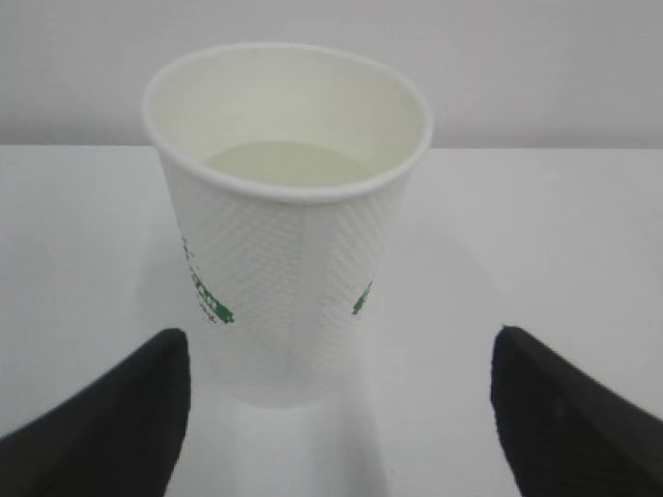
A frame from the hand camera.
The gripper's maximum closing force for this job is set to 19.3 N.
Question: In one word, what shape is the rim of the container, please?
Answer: Round

Question: Which object, the cup @ x=285, y=259 or the spot at x=67, y=322, has more distance to the camera?
Answer: The spot at x=67, y=322.

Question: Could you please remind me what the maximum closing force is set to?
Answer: 19.3 N

Question: The spot at x=315, y=147 or the spot at x=419, y=344, farther from camera?
Answer: The spot at x=419, y=344.

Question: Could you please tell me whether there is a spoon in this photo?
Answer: No, there isn't.

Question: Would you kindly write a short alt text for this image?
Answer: White textured cup between dark gripper fingers

